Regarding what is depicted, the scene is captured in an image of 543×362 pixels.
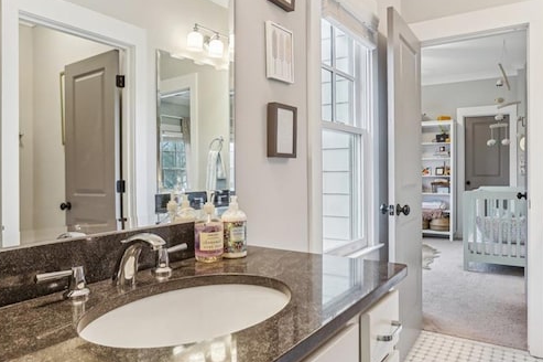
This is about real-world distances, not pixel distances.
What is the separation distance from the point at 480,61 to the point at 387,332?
17.7ft

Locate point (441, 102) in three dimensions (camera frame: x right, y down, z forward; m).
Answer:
(2.76, -1.28, 6.35)

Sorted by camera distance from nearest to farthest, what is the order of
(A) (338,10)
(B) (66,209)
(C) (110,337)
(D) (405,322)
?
(C) (110,337) → (B) (66,209) → (A) (338,10) → (D) (405,322)

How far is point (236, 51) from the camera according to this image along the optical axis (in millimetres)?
1388

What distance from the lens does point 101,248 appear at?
0.97 meters

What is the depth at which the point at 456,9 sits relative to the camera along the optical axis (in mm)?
2505

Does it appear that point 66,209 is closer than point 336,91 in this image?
Yes

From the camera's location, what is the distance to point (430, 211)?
6.28m

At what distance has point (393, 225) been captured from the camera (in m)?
2.12

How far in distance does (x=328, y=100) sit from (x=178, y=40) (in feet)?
3.42

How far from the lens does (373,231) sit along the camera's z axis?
2322 mm

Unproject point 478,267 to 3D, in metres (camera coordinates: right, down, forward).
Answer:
(2.32, 0.97, 4.37)

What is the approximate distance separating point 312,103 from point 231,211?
27.2 inches

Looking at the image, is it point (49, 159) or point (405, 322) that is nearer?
point (49, 159)

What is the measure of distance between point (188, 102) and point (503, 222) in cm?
394

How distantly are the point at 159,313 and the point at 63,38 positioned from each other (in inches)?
25.2

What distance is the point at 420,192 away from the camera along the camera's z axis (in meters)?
2.71

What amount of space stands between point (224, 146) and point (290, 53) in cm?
50

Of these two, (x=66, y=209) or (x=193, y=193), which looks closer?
(x=66, y=209)

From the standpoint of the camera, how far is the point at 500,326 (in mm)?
2715

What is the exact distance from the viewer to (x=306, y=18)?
167 cm

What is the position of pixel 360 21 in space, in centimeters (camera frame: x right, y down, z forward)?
(48, -85, 211)

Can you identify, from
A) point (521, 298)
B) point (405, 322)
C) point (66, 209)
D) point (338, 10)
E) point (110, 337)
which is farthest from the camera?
point (521, 298)
